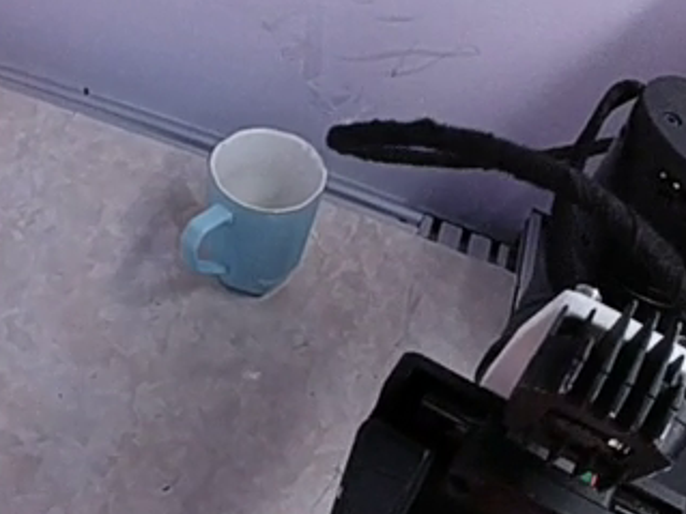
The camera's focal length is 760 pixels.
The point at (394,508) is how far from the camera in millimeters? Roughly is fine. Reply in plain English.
The distance from the camera to the point at (394,508) is 190 mm.
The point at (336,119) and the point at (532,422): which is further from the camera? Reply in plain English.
Ranking the point at (336,119) and the point at (532,422) by depth, the farther comes out as the point at (336,119).
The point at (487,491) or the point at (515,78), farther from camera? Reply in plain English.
Ranking the point at (487,491) and the point at (515,78) by depth, the farther comes out as the point at (515,78).
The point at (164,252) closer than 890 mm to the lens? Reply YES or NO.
YES
